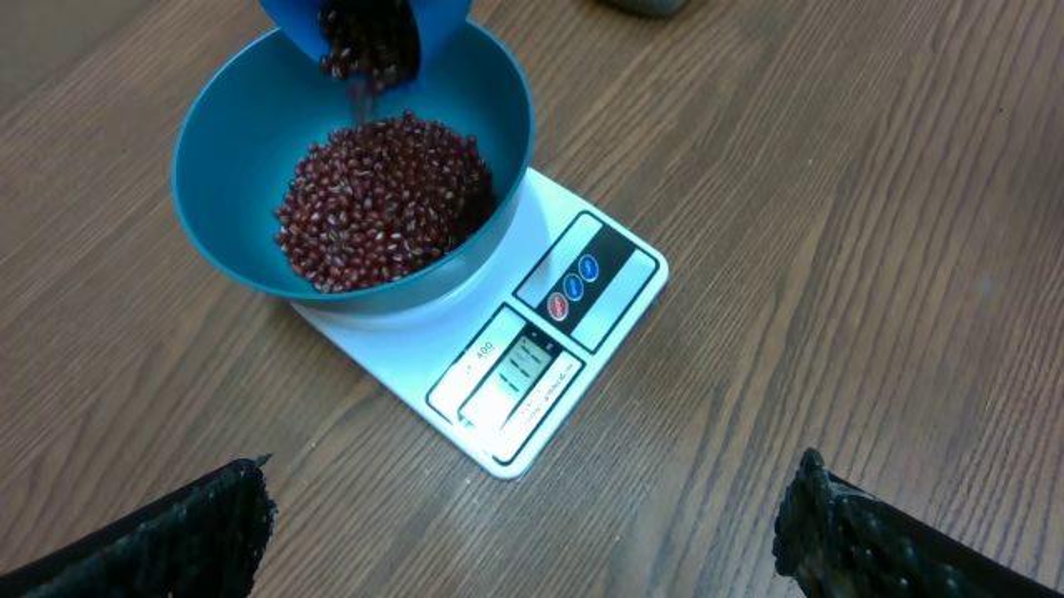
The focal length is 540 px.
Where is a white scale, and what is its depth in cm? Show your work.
Position in the image: (492, 356)
Edges: (402, 398), (571, 193)
Apparent size = sqrt((571 - 402)**2 + (398 - 193)**2) = 266 px
True size ~ 15.1 cm
Depth = focal length * true size / apparent size = 540 * 15.1 / 266 = 30.7 cm
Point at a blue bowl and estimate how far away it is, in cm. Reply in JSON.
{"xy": [268, 108], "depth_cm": 28.7}
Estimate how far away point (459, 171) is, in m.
0.29
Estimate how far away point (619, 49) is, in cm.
39.3
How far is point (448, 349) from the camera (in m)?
0.29
